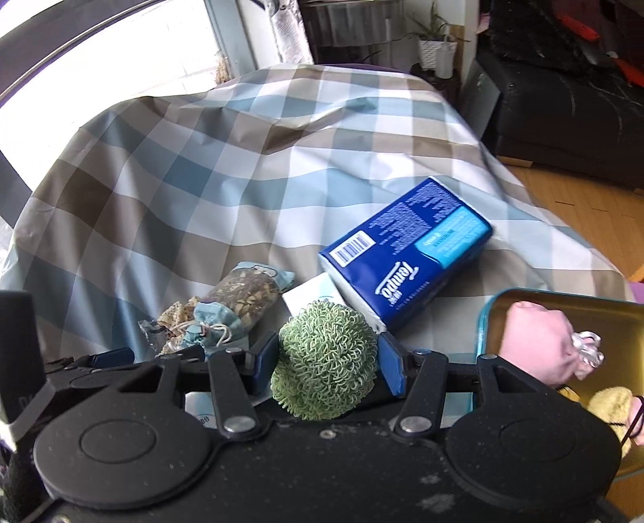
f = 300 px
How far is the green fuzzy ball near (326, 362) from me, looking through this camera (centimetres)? 11.9 centimetres
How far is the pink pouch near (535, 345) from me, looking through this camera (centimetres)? 21.5 centimetres
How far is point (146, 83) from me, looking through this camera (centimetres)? 210.2 centimetres
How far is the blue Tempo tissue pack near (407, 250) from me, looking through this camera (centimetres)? 26.9 centimetres
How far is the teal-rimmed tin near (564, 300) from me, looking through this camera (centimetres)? 24.4 centimetres
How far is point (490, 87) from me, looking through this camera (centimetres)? 74.4 centimetres
